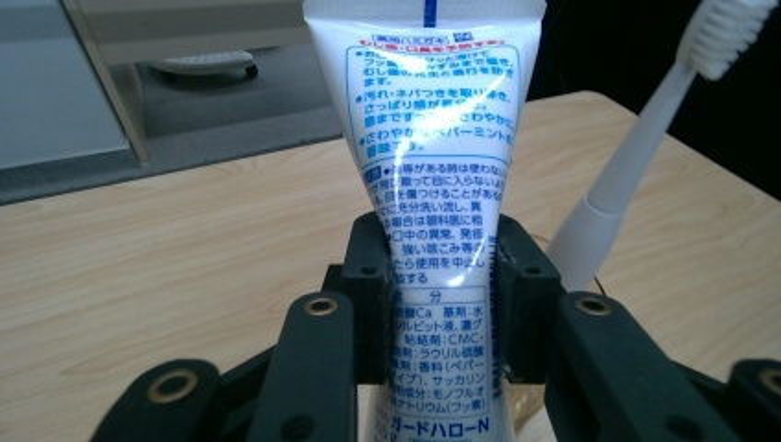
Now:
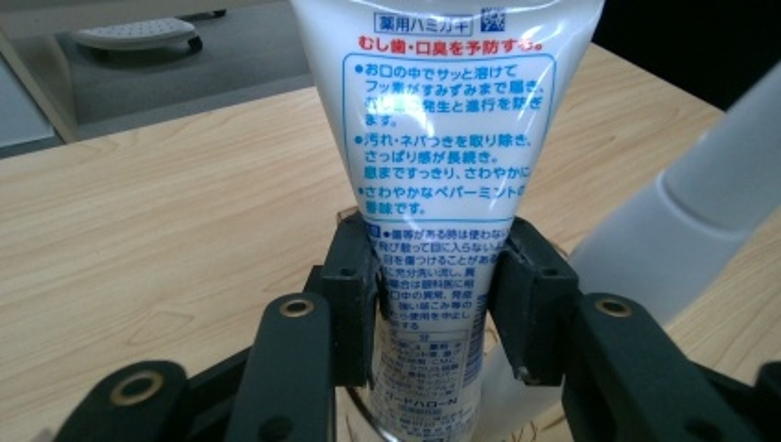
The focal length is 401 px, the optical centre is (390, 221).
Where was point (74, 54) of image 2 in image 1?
[147, 76]
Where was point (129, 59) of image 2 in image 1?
[193, 82]
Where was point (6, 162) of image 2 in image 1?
[166, 177]
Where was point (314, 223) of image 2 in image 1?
hidden
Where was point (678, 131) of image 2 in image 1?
[684, 184]
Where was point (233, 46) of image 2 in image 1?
[284, 75]
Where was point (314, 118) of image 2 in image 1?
hidden
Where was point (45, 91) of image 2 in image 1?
[127, 108]
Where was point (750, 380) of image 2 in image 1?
[724, 378]
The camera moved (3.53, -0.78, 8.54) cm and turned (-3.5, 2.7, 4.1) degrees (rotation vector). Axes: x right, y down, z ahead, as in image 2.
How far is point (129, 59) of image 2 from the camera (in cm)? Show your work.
In image 1: (193, 82)
Lens distortion: small
Corrected for the turn = (193, 82) rotated by (3.5, -2.7, -4.1) degrees = (153, 66)
Disparity in x = 153 - 129 = 24 px
Pixels from centre = 153 - 390 = -237 px
Depth = (focal length * move right - pixels from centre * move ahead) / disparity = (401 * 3.53 - (-237) * 8.54) / 24 = (1415.53 - (-2023.98)) / 24 = 3439.51 / 24 = 143.3 cm
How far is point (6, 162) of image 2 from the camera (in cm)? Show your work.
In image 1: (166, 177)
Lens distortion: small
Corrected for the turn = (166, 177) rotated by (3.5, -2.7, -4.1) degrees = (135, 168)
Disparity in x = 135 - 6 = 129 px
Pixels from centre = 135 - 390 = -255 px
Depth = (focal length * move right - pixels from centre * move ahead) / disparity = (401 * 3.53 - (-255) * 8.54) / 129 = (1415.53 - (-2177.7)) / 129 = 3593.23 / 129 = 27.9 cm
